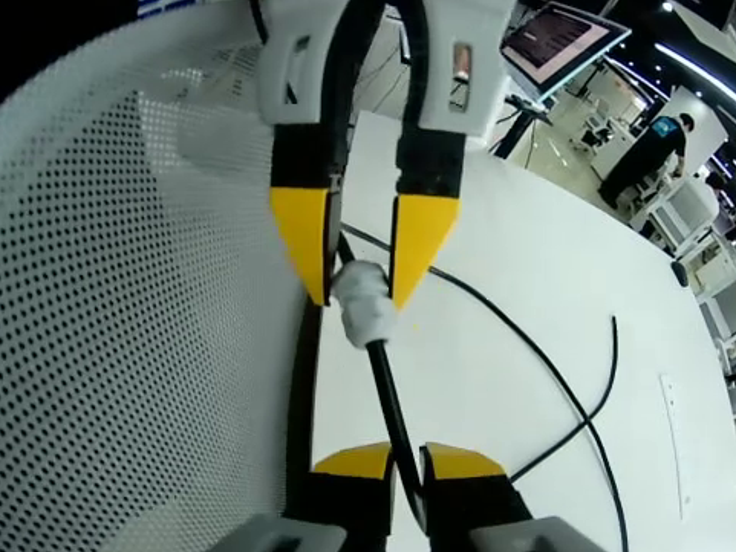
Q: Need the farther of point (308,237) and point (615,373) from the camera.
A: point (615,373)
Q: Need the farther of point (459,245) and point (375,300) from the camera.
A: point (459,245)
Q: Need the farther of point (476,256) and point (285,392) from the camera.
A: point (476,256)
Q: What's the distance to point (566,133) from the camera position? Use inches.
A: 147.4
